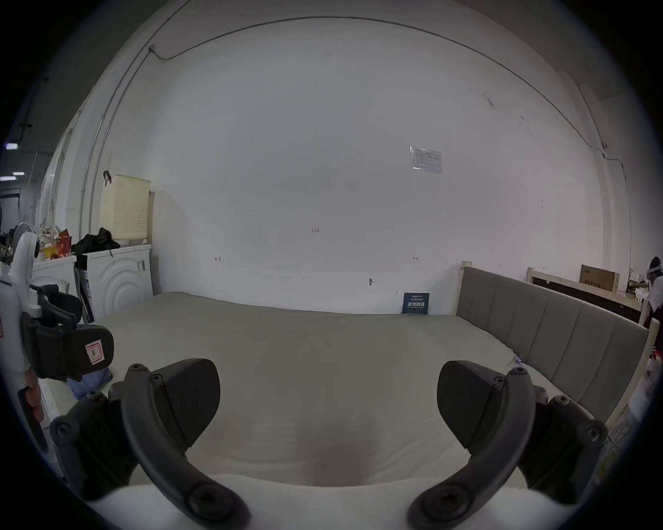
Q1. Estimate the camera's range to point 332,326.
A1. 92.9 cm

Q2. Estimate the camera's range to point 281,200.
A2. 109.4 cm

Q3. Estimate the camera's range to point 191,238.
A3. 113.5 cm

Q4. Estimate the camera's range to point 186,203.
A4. 109.9 cm

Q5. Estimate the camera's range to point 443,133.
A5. 100.4 cm

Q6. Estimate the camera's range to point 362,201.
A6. 109.2 cm

